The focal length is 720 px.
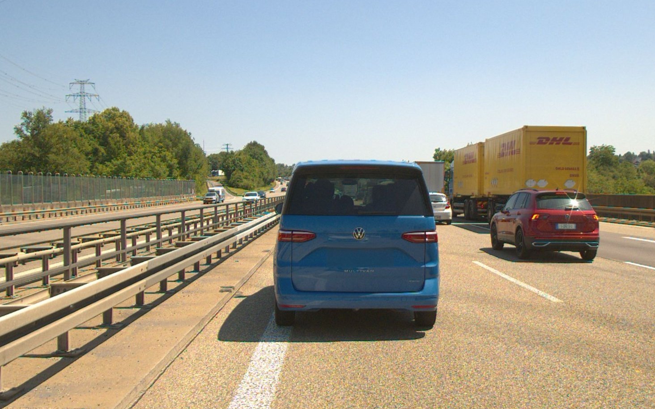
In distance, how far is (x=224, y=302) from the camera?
9903 millimetres

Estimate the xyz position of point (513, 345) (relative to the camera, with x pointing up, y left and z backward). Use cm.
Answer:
(-138, -190, -734)

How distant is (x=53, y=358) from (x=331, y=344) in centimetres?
269

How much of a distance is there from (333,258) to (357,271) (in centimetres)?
29

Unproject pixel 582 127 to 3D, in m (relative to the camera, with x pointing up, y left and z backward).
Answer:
(2.90, -10.07, -28.20)

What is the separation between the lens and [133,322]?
8194mm

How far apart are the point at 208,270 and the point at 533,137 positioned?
731 inches

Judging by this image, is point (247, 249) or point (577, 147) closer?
point (247, 249)

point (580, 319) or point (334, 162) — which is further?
point (580, 319)

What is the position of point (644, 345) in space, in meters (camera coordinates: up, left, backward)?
(-1.39, -3.26, -7.37)

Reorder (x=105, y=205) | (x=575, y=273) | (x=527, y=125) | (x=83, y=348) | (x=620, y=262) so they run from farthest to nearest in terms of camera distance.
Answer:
(x=105, y=205), (x=527, y=125), (x=620, y=262), (x=575, y=273), (x=83, y=348)

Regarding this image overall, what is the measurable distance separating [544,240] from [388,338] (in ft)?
32.0

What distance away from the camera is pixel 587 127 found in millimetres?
28246

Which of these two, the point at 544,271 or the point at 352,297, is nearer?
the point at 352,297

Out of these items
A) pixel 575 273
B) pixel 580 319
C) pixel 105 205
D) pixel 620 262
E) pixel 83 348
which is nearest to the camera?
pixel 83 348

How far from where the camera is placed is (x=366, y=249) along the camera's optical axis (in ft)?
25.4

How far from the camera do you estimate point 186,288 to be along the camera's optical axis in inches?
430

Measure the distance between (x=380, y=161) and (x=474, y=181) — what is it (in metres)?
31.1

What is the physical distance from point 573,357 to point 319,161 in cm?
325

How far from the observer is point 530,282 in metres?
12.5

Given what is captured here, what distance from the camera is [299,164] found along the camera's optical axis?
26.0ft

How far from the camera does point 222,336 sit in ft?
25.5

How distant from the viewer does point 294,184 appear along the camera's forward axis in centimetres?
789
